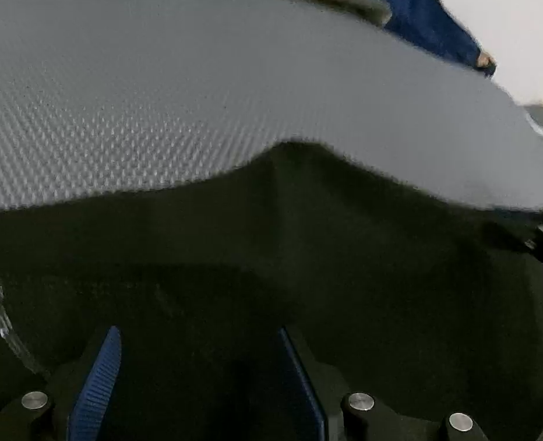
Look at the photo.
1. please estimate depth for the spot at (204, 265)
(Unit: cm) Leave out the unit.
14.8
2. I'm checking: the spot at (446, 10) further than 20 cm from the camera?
yes
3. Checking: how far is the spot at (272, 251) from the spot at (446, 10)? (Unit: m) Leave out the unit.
0.659
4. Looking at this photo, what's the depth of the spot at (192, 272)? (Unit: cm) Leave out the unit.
14.4
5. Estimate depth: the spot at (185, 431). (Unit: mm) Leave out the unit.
111
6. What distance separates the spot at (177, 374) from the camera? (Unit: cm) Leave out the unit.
12.1
